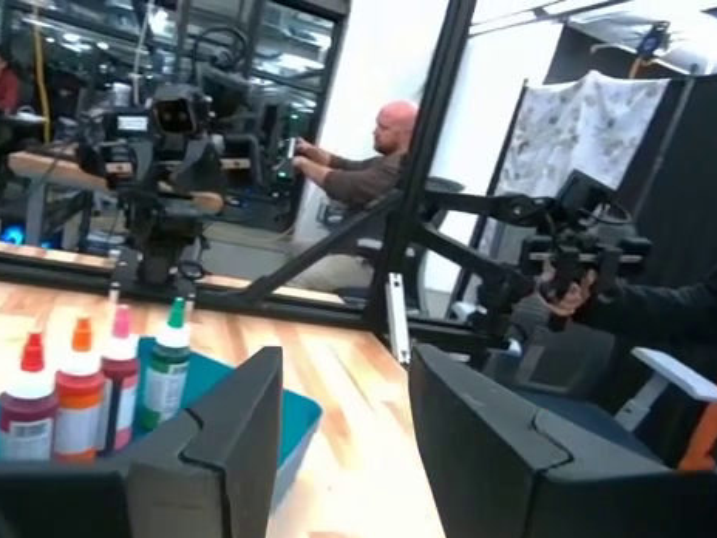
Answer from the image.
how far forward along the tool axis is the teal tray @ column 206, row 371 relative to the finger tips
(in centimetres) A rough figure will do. 31
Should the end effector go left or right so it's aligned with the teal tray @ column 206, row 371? left
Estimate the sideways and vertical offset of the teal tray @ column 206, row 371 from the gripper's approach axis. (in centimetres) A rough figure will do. left by 10, then down by 18
